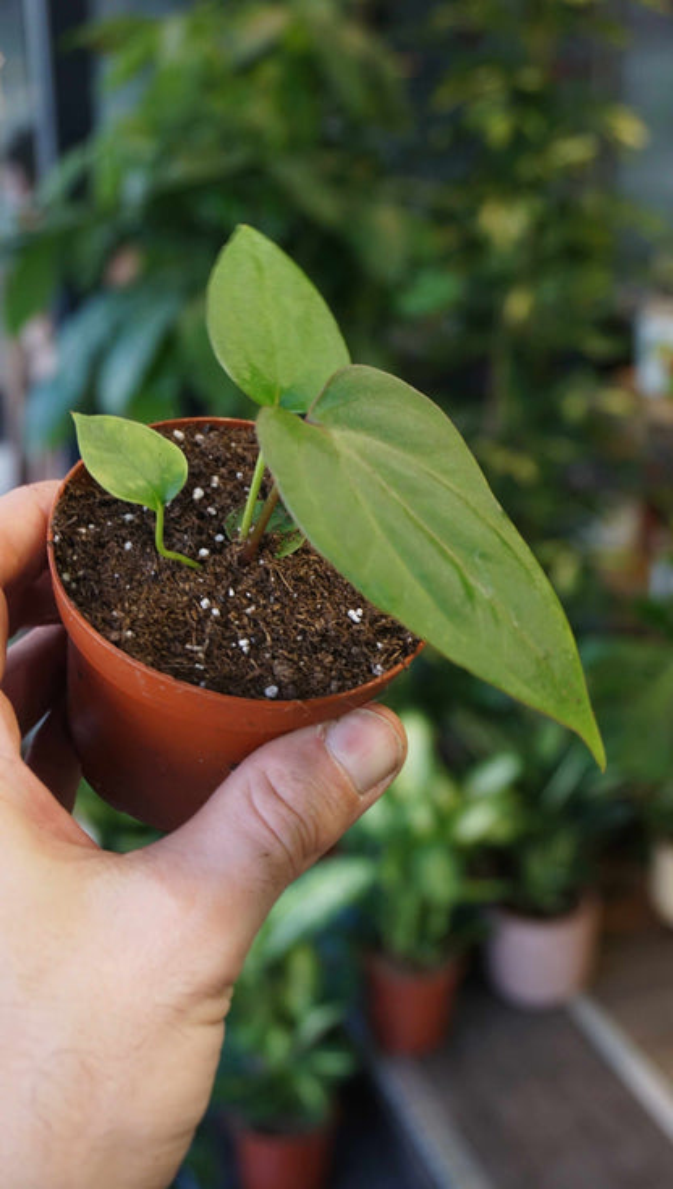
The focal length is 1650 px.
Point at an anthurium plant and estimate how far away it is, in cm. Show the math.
Pixel: (385, 487)
Opposite edges: (211, 279), (604, 759)
Size in the image = √((604 − 211)² + (759 − 279)²) = 620 px
Real size ≈ 13.2 cm
Depth = focal length × real size ÷ size in the image = 1650 × 13.2 ÷ 620 = 35.1 cm
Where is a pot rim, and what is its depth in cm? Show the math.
Pixel: (167, 677)
Opposite edges: (54, 502), (325, 706)
Size in the image = √((325 − 54)² + (706 − 502)²) = 339 px
Real size ≈ 8.0 cm
Depth = focal length × real size ÷ size in the image = 1650 × 8.0 ÷ 339 = 38.9 cm
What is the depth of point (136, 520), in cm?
42.9
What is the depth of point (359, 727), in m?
0.404
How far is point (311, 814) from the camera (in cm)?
40.1
